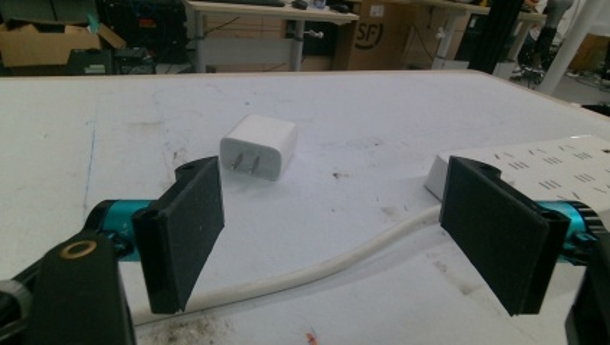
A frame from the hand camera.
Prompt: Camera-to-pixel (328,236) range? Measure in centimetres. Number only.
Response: 19.3

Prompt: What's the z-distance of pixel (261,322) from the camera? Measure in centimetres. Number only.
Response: 14.2

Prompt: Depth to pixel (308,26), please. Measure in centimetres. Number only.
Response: 220.4

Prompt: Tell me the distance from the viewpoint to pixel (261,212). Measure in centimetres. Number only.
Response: 20.4

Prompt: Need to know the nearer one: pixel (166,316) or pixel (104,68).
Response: pixel (166,316)

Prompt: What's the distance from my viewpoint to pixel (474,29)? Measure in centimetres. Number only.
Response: 258.3

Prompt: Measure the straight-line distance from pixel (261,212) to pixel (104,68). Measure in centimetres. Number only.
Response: 146.6

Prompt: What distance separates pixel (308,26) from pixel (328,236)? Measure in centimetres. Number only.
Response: 228.0

